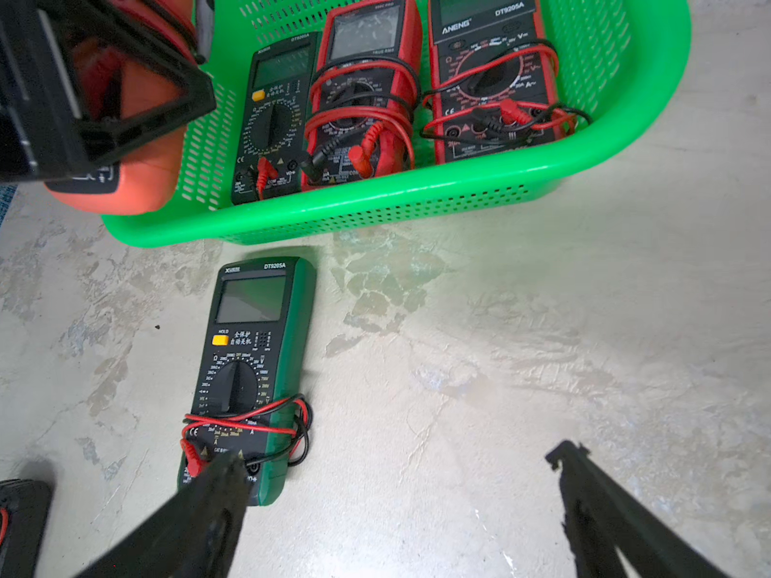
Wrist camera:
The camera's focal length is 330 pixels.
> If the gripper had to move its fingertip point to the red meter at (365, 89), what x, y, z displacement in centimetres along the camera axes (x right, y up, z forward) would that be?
(-2.7, 19.1, 15.2)
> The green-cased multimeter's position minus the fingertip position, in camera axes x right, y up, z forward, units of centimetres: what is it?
(-11.0, 4.9, 17.2)
